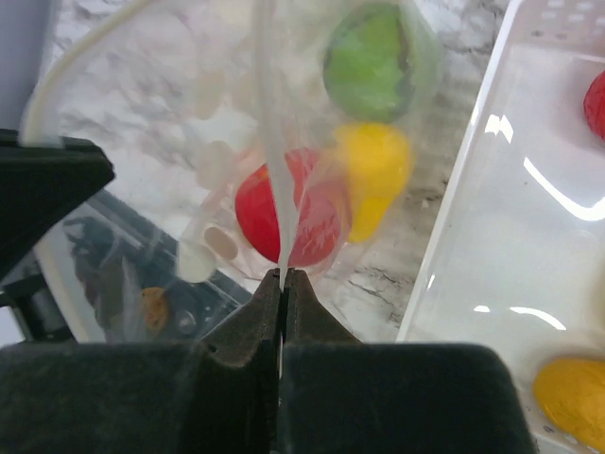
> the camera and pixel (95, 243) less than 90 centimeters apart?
Yep
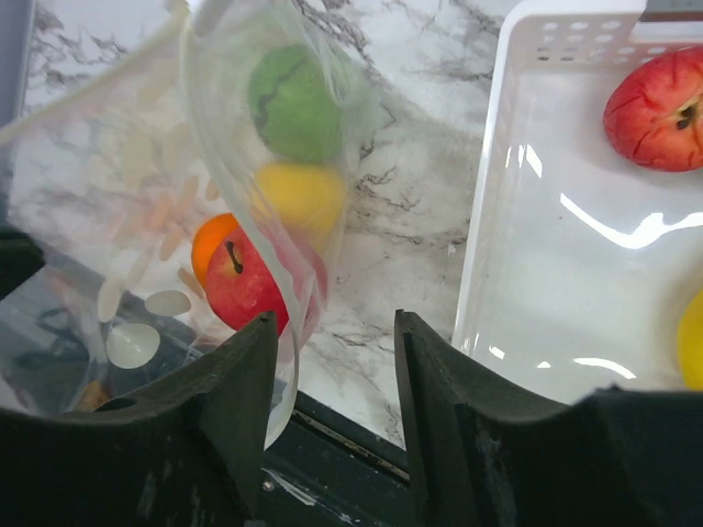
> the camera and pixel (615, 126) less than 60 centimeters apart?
Yep
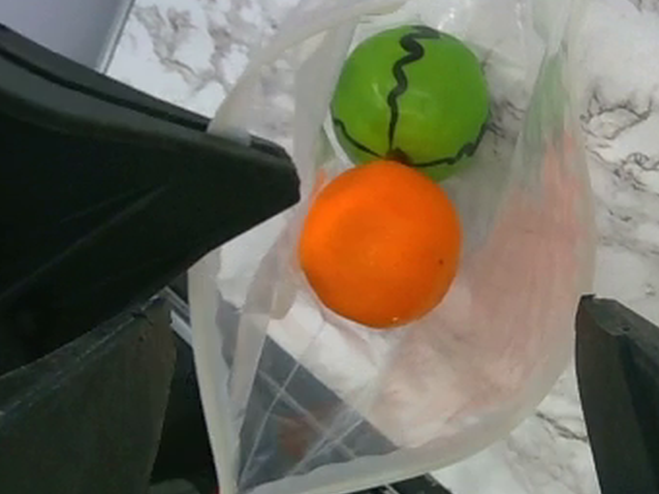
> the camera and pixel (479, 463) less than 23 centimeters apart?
Nope
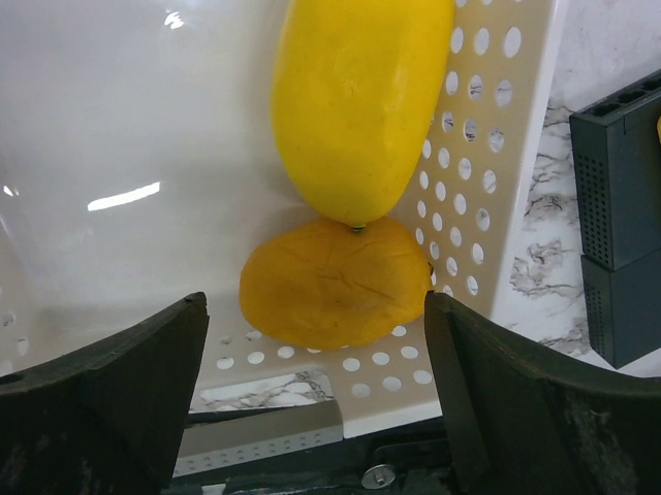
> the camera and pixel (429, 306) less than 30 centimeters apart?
Yep
